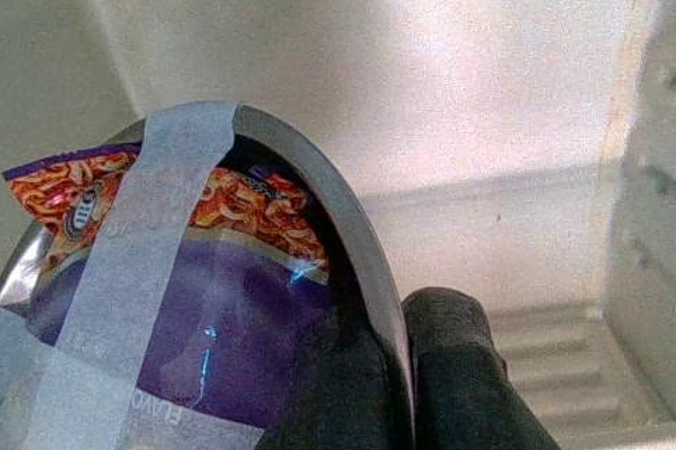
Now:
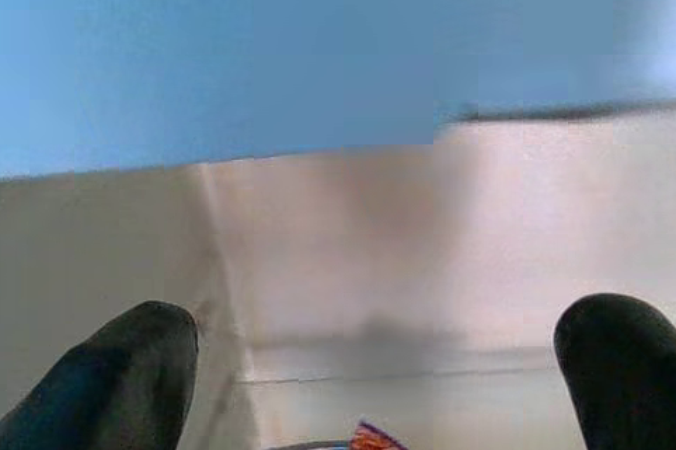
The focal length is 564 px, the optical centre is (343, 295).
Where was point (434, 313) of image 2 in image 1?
[334, 158]
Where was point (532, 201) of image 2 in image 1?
[409, 34]
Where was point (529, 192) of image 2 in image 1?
[405, 26]
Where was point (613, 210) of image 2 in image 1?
[486, 36]
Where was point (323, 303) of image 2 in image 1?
hidden
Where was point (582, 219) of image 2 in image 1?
[458, 48]
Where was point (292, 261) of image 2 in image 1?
hidden
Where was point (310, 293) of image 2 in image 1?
hidden
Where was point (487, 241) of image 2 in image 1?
[373, 81]
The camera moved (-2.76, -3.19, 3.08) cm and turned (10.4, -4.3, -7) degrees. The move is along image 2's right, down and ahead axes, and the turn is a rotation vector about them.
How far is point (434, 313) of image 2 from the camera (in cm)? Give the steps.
Same point in image 1: (334, 158)
Lens distortion: small
Without the rotation = (334, 158) rotated by (-10.4, 4.3, 7) degrees = (386, 265)
Shift in x = 386 - 434 = -48 px
Pixels from centre = 386 - 343 = 43 px
Depth = (focal length * move right - pixels from centre * move ahead) / shift = (564 * (-2.76) - 43 * 3.08) / (-48) = (-1556.64 - 132.44) / (-48) = -1689.08 / (-48) = 35.2 cm
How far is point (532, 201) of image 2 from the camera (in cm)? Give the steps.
Same point in image 1: (409, 34)
Lens distortion: small
Without the rotation = (409, 34) rotated by (-10.4, 4.3, 7) degrees = (471, 159)
Shift in x = 471 - 532 = -61 px
Pixels from centre = 471 - 343 = 128 px
Depth = (focal length * move right - pixels from centre * move ahead) / shift = (564 * (-2.76) - 128 * 3.08) / (-61) = (-1556.64 - 394.24) / (-61) = -1950.88 / (-61) = 32.0 cm
